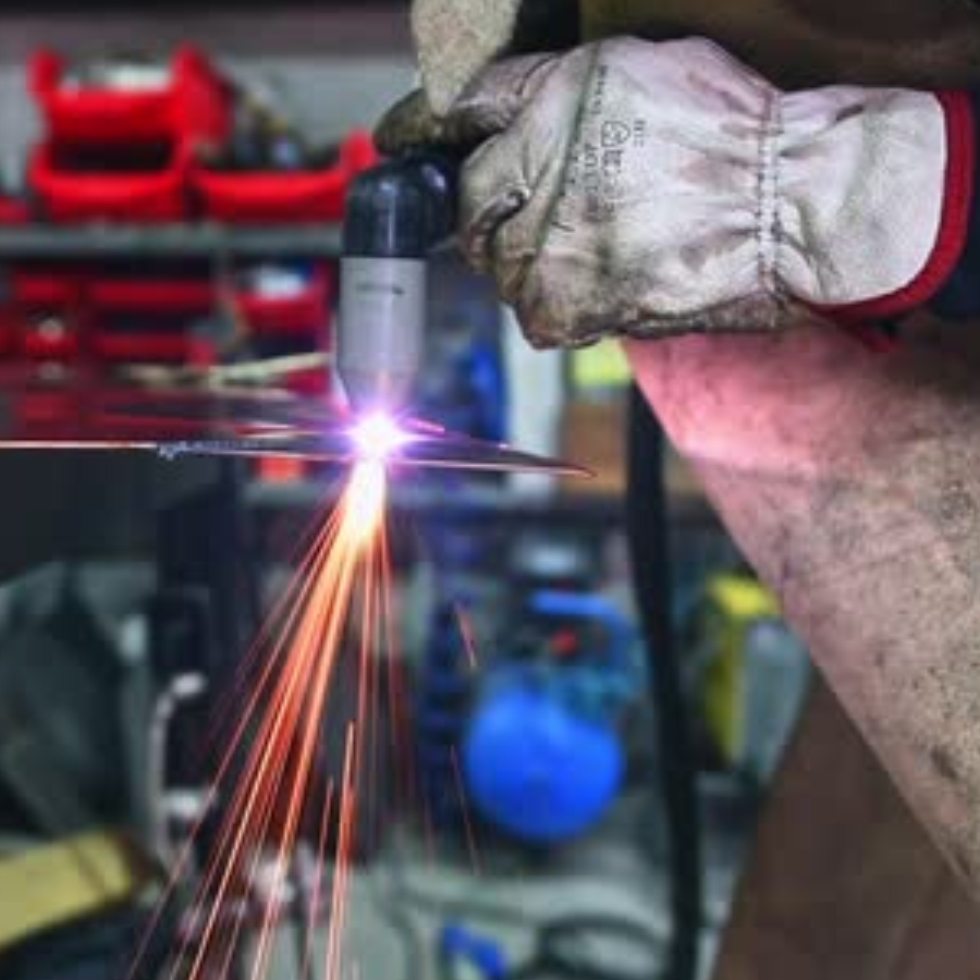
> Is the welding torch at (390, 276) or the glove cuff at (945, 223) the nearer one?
It looks like the glove cuff is nearer.
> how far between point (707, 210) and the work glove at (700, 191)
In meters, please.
That's roughly 0.008m.
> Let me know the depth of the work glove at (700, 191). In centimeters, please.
47.3cm from the camera.
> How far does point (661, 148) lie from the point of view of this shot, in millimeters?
Approximately 471mm.
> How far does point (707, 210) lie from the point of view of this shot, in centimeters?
That's 47.4cm.
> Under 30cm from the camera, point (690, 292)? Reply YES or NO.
NO
